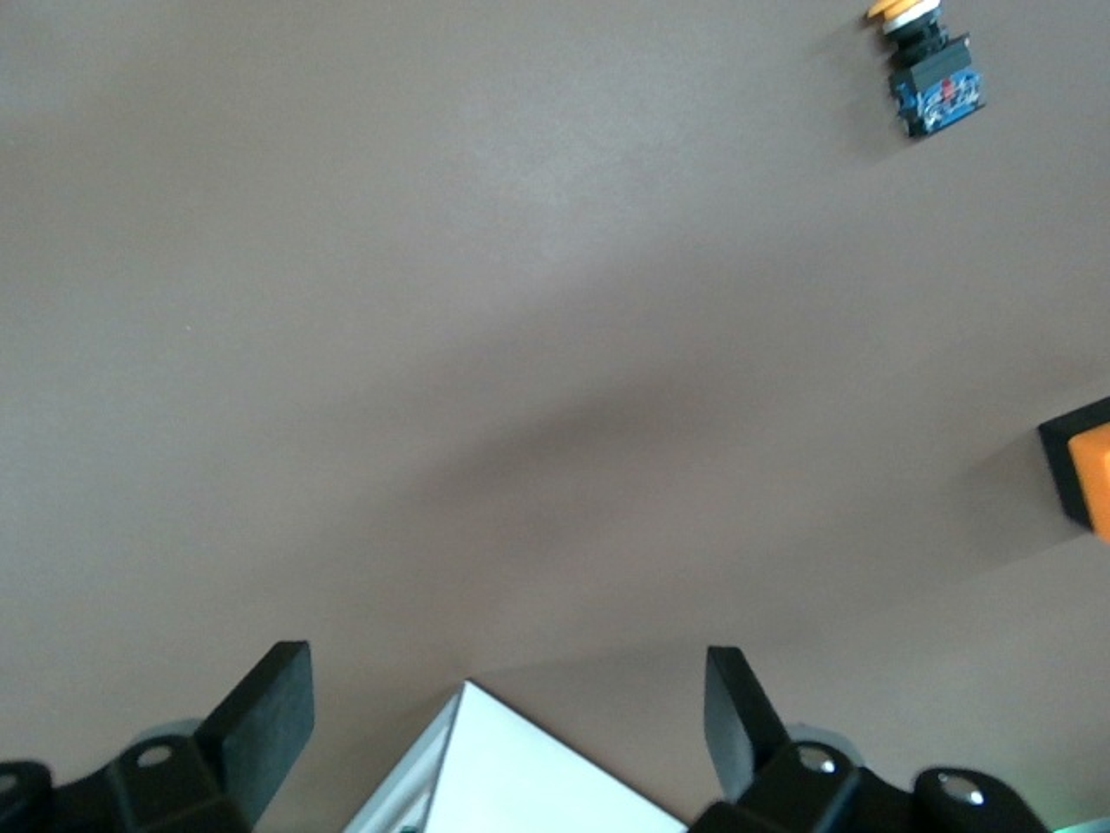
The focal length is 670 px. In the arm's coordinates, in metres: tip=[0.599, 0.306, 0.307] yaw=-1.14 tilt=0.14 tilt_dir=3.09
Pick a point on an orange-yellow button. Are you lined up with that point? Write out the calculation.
Orange-yellow button: pixel (1081, 443)
Spot straight below the gripper: (568, 398)
Error right in the image: about 0.324 m
Error up in the image: about -0.021 m
Image right, in the arm's axes = (cos(yaw), sin(yaw)) = (cos(-1.14), sin(-1.14)) = (0.418, -0.909)
Image up, in the arm's axes = (-sin(yaw), cos(yaw)) = (0.909, 0.418)
Move = error right * image right + error up * image up = 0.324 * (0.418, -0.909) + (-0.021) * (0.909, 0.418) = (0.116, -0.303) m
Goal = tip + move = (0.599, 0.306) + (0.116, -0.303) = (0.715, 0.003) m
Distance to move = sqrt(0.116^2 + (-0.303)^2) = 0.324 m
Lined up (within 0.02 m)? 0.324 >= 0.02, so no
